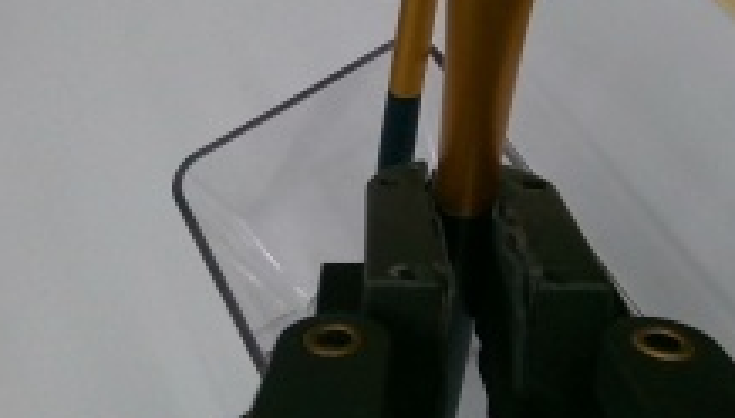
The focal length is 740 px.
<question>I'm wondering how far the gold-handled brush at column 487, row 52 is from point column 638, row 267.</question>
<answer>about 6.6 inches</answer>
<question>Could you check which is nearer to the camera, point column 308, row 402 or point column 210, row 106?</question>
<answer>point column 308, row 402</answer>
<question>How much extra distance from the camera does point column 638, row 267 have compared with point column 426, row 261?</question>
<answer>about 5.8 inches</answer>
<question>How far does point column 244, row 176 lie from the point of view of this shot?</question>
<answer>about 6.3 inches</answer>
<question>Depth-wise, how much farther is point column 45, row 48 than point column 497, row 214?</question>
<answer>about 8.3 inches</answer>
